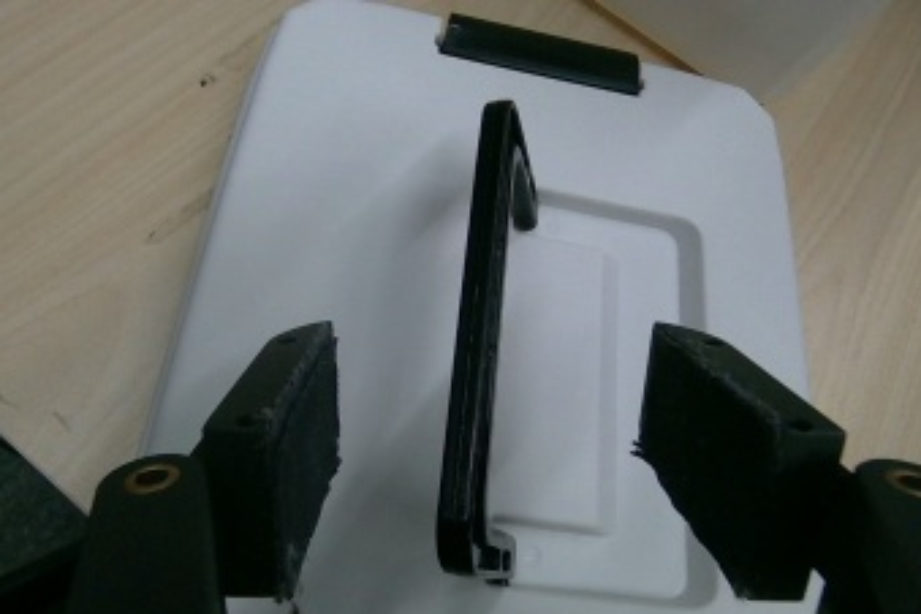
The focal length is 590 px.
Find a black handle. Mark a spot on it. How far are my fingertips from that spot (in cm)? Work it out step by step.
Where the fingertips would meet: pixel (490, 365), depth ≈ 11.4 cm
Black handle: pixel (474, 547), depth ≈ 10.7 cm
Forward = object depth - fingertip depth = 10.7 - 11.4 = -0.7 cm
Right of the fingertips ≈ -0.3 cm
Down from the fingertips ≈ 3.3 cm
Distance = √(forward² + right² + down²) = √((-0.7)² + (-0.3)² + 3.3²) = 3.4 cm
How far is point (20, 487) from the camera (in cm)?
72.5
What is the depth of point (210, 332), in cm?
15.2
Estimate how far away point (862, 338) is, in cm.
21.2
